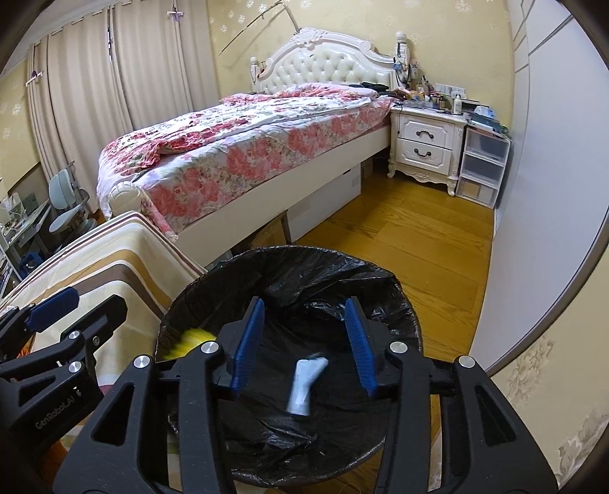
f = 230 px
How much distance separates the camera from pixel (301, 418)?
0.22 m
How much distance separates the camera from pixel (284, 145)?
0.83 m
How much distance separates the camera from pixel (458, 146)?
1.17 m
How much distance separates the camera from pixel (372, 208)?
1.37 m
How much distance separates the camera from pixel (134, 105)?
1.78 m
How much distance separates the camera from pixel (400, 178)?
1.63 m
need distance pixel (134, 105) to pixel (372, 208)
2.75 m
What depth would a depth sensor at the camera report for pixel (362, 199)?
1.45 m
